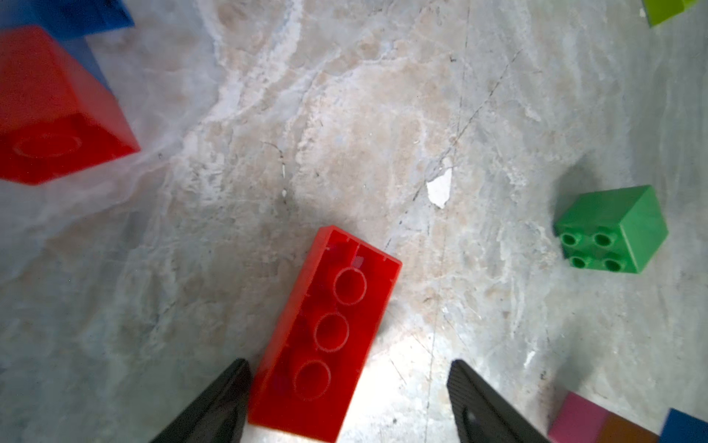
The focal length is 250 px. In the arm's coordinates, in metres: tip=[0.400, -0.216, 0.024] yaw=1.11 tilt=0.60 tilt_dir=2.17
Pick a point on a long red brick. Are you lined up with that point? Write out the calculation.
Long red brick: pixel (329, 329)
Spot straight below the gripper: (349, 366)
Gap right in the image ≈ -0.009 m
Gap up in the image ≈ 0.016 m
Image right, in the arm's axes = (cos(yaw), sin(yaw)) = (cos(1.11), sin(1.11)) = (0.445, 0.896)
Image up, in the arm's axes = (-sin(yaw), cos(yaw)) = (-0.896, 0.445)
Move = gap right × image right + gap up × image up = -0.009 × (0.445, 0.896) + 0.016 × (-0.896, 0.445) = (-0.018, -0.001) m
Goal = tip + move = (0.400, -0.216) + (-0.018, -0.001) = (0.382, -0.217) m
Length of the move = √((-0.018)² + (-0.001)²) = 0.018 m
Lined up (within 0.02 m)? 0.018 < 0.02, so yes
